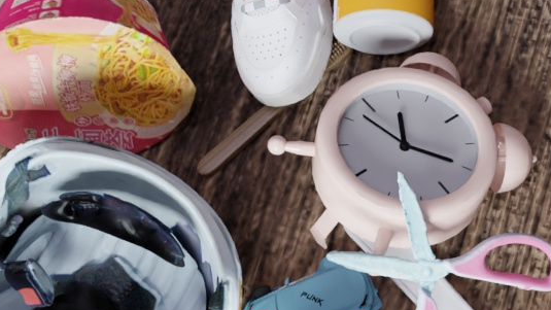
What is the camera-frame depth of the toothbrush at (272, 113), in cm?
78.3
